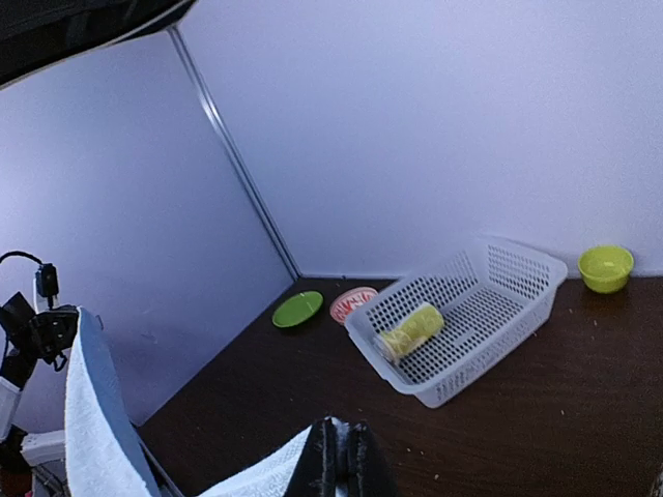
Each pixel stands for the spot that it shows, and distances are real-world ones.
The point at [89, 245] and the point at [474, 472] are 93.0 cm apart.
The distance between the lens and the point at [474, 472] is 37.1 cm.
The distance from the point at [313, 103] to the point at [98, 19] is 275.3 cm.
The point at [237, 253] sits 106.7 cm from the camera.
